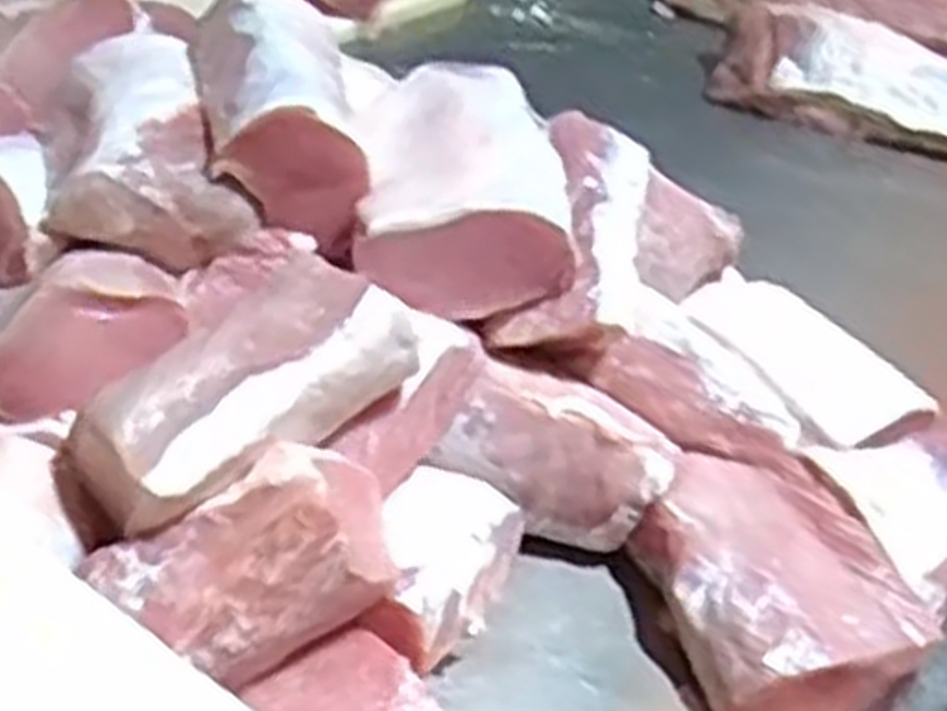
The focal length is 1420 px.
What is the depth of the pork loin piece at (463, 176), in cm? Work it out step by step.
Edge pixels: (458, 62), (458, 321)
Real size ~ 15.5 cm
Size in pixels = 321 - 62 = 259 px
Depth = focal length * real size / size in pixels = 1420 * 15.5 / 259 = 85.0 cm
